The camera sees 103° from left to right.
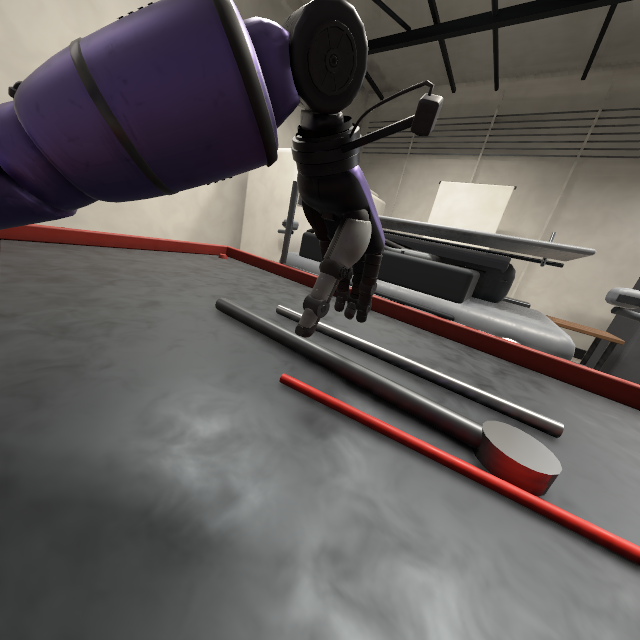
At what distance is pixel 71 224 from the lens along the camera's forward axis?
2939 millimetres

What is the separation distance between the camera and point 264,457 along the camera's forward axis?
0.28 m

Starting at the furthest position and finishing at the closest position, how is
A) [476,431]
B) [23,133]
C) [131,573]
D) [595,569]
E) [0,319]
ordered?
[0,319] → [476,431] → [595,569] → [23,133] → [131,573]

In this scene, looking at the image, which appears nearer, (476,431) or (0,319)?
(476,431)

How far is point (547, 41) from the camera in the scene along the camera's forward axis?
152.01 inches

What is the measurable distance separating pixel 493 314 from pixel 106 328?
2.38 meters

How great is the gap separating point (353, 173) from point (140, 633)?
43.5cm

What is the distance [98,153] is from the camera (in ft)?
0.72

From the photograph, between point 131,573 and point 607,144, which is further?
point 607,144

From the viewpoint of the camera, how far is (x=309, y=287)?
1183 mm

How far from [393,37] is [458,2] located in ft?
2.99

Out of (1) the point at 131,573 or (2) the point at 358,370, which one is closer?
(1) the point at 131,573

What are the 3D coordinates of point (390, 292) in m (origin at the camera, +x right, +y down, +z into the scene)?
(0.682, -0.266, 2.427)

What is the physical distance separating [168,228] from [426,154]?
5545mm

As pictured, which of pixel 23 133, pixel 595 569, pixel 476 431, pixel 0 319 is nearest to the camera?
pixel 23 133

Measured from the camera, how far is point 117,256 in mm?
956

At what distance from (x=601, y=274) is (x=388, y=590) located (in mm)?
6515

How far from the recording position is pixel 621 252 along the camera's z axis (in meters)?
4.22

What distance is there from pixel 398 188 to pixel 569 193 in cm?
313.2

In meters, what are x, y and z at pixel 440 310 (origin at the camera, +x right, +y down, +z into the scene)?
(1.051, -0.083, 2.187)

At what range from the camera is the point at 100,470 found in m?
0.23

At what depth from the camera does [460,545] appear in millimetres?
234

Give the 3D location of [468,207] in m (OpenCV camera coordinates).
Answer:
(2.826, -2.141, 4.771)
